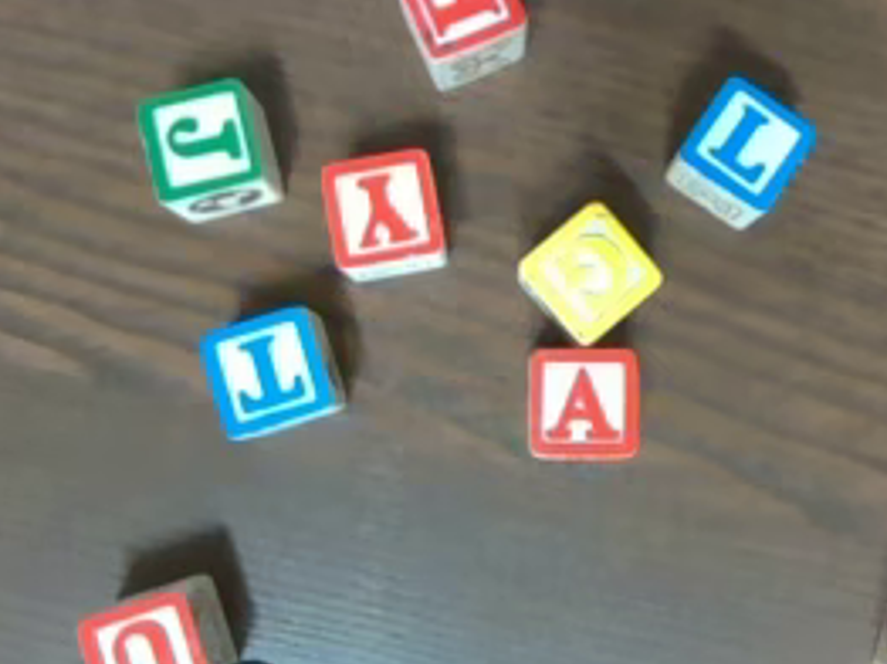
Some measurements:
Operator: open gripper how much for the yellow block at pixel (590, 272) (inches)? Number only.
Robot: 1.2
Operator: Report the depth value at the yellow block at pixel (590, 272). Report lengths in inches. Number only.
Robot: 12.2
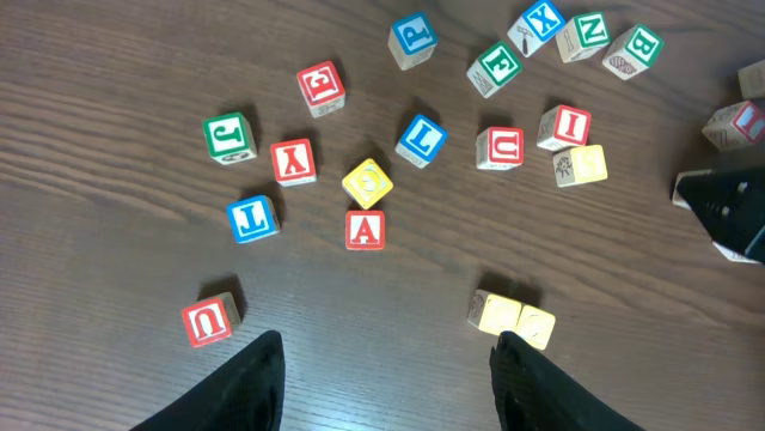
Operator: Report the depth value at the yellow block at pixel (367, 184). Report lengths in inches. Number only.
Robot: 12.1
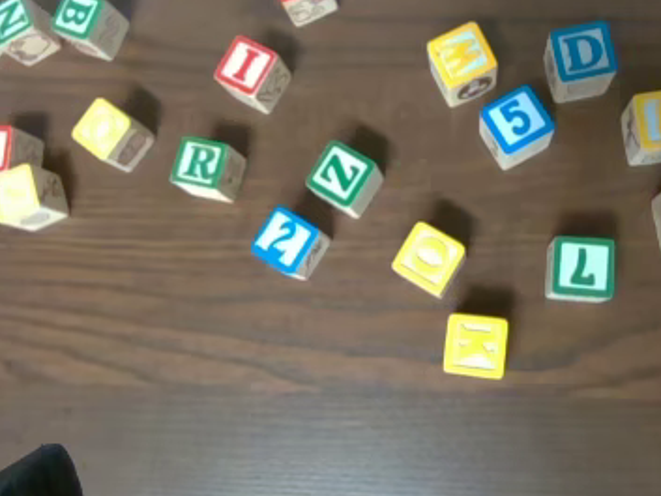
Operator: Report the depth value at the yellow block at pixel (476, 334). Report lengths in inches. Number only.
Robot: 12.2
